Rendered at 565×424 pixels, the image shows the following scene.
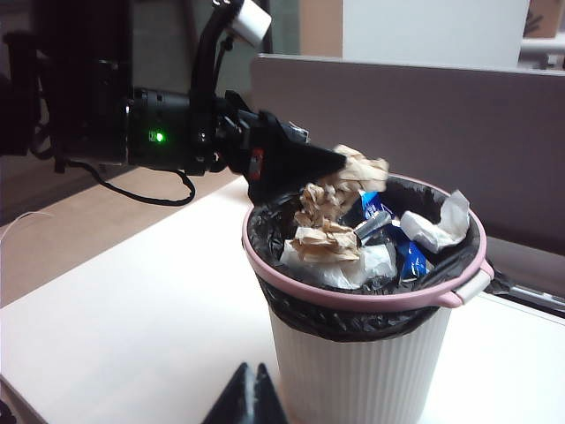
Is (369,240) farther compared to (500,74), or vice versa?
(500,74)

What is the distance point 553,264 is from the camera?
0.699 m

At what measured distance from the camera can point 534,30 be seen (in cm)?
282.8

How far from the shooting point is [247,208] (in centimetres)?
101.6

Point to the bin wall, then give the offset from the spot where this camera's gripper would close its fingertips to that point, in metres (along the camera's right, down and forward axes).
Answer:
(353, 372), offset (0.073, 0.120, 0.295)

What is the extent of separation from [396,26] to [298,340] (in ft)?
6.473

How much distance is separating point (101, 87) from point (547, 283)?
0.761 m

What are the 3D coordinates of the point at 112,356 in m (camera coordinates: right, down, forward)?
(-0.269, 0.224, 0.620)

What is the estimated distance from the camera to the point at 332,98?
2.798ft

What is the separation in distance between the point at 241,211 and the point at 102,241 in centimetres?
167.0

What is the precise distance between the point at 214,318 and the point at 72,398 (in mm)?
227

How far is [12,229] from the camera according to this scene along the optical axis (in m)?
2.530

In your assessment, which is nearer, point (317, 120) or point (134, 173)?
point (317, 120)

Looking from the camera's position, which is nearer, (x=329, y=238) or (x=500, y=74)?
(x=329, y=238)

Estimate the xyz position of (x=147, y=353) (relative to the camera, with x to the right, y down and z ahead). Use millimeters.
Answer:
(-215, 220, 620)

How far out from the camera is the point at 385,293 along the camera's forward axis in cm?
32.8

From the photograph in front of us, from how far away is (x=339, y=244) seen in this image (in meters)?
0.376

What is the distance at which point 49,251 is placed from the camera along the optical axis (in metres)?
2.297

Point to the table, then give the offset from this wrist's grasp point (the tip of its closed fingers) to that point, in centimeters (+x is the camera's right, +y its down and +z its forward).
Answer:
(133, 301), offset (-26.9, 12.7, 63.2)
